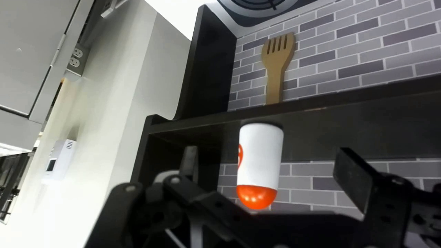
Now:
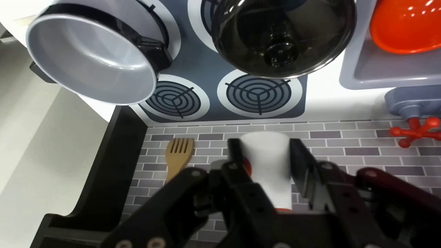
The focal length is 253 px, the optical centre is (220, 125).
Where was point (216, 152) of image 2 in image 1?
[327, 37]
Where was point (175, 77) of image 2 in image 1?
out of view
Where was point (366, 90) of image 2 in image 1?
out of view
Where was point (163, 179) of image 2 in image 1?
[264, 85]
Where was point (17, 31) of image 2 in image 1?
out of view
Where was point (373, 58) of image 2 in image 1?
out of view
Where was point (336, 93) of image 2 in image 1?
out of view
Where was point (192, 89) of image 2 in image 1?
out of view
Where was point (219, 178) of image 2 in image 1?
on the gripper
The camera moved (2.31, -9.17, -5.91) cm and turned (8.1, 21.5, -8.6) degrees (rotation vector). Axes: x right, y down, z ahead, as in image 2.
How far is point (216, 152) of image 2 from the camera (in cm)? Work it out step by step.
In image 1: (327, 37)
Lens distortion: small
Without the rotation = (327, 37) rotated by (-8.1, -21.5, 8.6) degrees = (233, 89)
Disparity in y = 89 - 152 = -63 px
Pixels from centre = 89 - 125 = -36 px
Depth = (focal length * move down - pixels from centre * move ahead) / disparity = (253 * (-9.17) - (-36) * (-5.91)) / (-63) = (-2320.01 - 212.76) / (-63) = -2532.77 / (-63) = 40.2 cm
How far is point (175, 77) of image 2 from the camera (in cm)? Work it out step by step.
In image 1: out of view, so can't triangulate
Estimated depth ~ 34.7 cm
